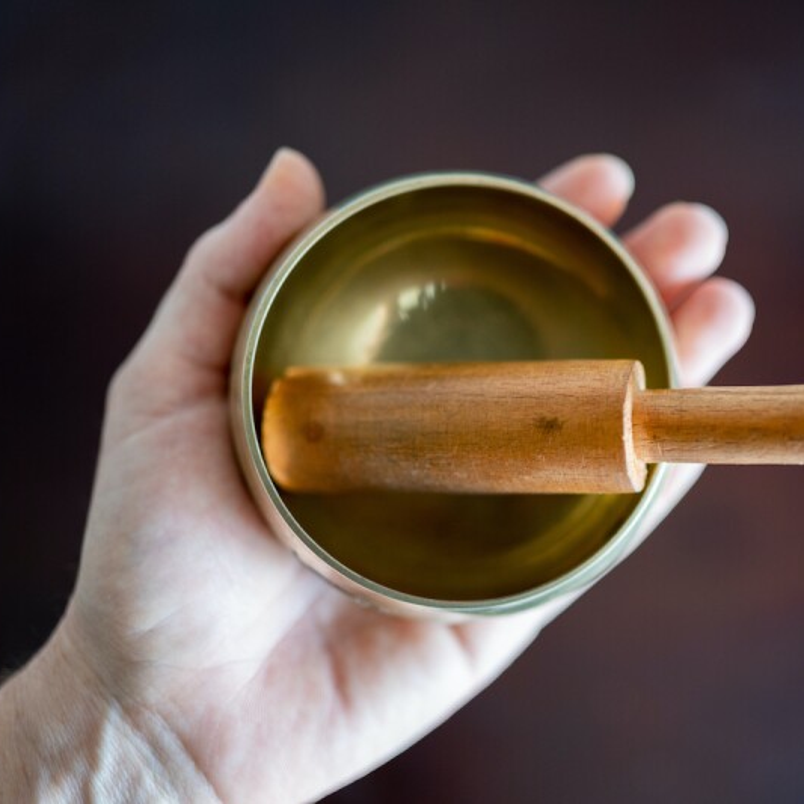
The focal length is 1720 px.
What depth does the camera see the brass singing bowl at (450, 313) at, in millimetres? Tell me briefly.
It's 352 millimetres away.
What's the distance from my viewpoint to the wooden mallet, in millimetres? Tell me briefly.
It's about 298 millimetres away.
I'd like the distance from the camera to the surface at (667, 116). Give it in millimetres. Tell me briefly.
Roughly 413 millimetres.
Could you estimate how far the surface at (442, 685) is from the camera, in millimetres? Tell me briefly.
Estimated at 359 millimetres.
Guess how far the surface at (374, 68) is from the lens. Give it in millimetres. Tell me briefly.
I'd say 417 millimetres.
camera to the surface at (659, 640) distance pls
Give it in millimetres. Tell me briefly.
404 millimetres, roughly.
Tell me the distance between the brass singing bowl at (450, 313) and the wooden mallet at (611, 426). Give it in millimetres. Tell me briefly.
I'd say 66 millimetres.
